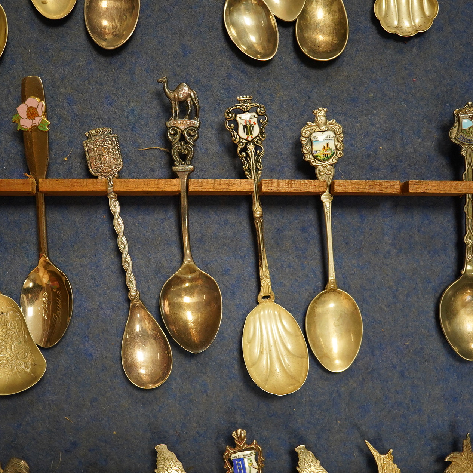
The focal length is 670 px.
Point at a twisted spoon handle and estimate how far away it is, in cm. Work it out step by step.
Location: (122, 242)
Endpoints: (108, 180), (135, 301)
Size in the image = sqrt((135 - 108)^2 + (301 - 180)^2) = 124 px
True size ≈ 5.0 cm
Depth = focal length * true size / size in the image = 670 * 5.0 / 124 = 27.0 cm
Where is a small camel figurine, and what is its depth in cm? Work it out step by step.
Location: (180, 97)
Endpoints: (160, 76), (197, 120)
Size in the image = sqrt((197 - 160)^2 + (120 - 76)^2) = 57 px
True size ≈ 2.2 cm
Depth = focal length * true size / size in the image = 670 * 2.2 / 57 = 25.9 cm
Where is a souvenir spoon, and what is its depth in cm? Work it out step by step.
Location: (266, 318)
Endpoints: (244, 95), (279, 393)
Size in the image = sqrt((279 - 244)^2 + (393 - 95)^2) = 300 px
True size ≈ 12.2 cm
Depth = focal length * true size / size in the image = 670 * 12.2 / 300 = 27.2 cm
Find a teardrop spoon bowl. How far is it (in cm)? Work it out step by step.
Location: (192, 307)
Endpoints: (186, 262), (196, 352)
Size in the image = sqrt((196 - 186)^2 + (352 - 262)^2) = 91 px
True size ≈ 3.7 cm
Depth = focal length * true size / size in the image = 670 * 3.7 / 91 = 27.2 cm
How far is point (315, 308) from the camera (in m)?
0.277
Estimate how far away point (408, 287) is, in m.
0.284
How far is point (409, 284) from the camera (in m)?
0.284
